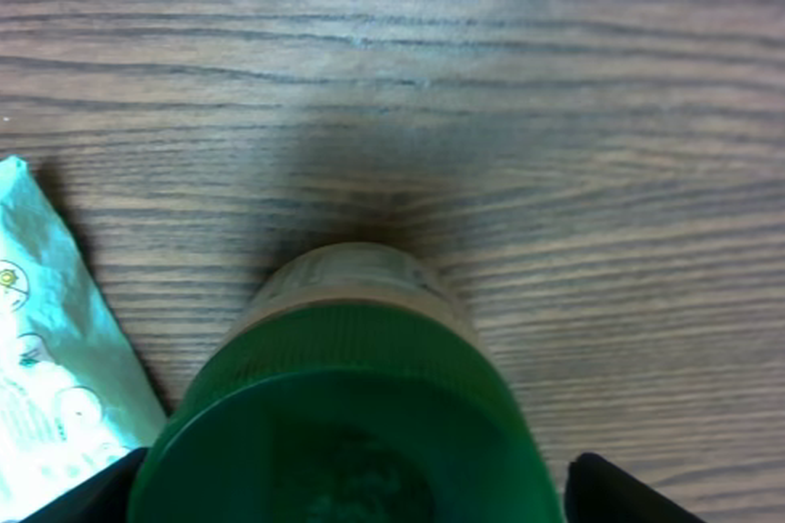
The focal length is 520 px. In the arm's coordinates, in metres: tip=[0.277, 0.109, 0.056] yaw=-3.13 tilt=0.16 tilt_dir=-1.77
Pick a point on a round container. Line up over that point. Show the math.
Round container: pixel (345, 464)
Going straight down, the gripper lands at: (369, 477)
Offset right in the image ≈ -0.004 m
Offset up in the image ≈ 0.013 m
Image right, in the arm's axes = (cos(yaw), sin(yaw)) = (cos(-3.13), sin(-3.13)) = (-1.000, -0.012)
Image up, in the arm's axes = (-sin(yaw), cos(yaw)) = (0.012, -1.000)
Move = offset right · image right + offset up · image up = -0.004 · (-1.000, -0.012) + 0.013 · (0.012, -1.000) = (0.004, -0.013) m
New position = tip + move = (0.277, 0.109) + (0.004, -0.013) = (0.281, 0.096) m
Length of the move = √(0.004² + (-0.013)²) = 0.014 m
Lined up already (within 0.02 m)? 0.014 < 0.02, so yes
